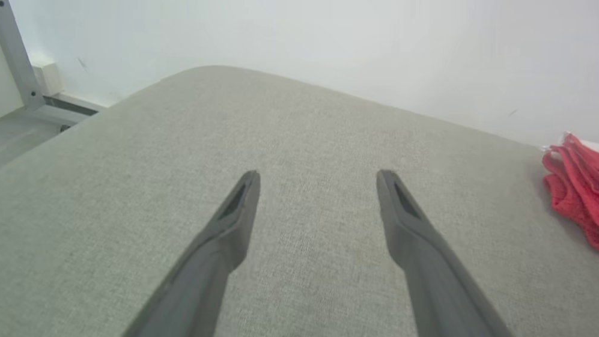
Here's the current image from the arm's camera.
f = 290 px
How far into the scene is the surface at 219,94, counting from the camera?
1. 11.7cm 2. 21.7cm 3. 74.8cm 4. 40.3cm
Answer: 4
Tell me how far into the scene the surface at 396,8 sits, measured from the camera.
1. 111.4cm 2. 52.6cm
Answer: 2
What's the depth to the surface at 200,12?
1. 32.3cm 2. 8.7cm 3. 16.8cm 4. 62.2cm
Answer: 4
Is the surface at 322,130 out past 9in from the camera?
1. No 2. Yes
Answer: 2
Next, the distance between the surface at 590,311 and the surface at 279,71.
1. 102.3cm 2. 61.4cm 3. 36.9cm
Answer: 2
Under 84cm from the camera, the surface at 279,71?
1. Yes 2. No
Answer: 1
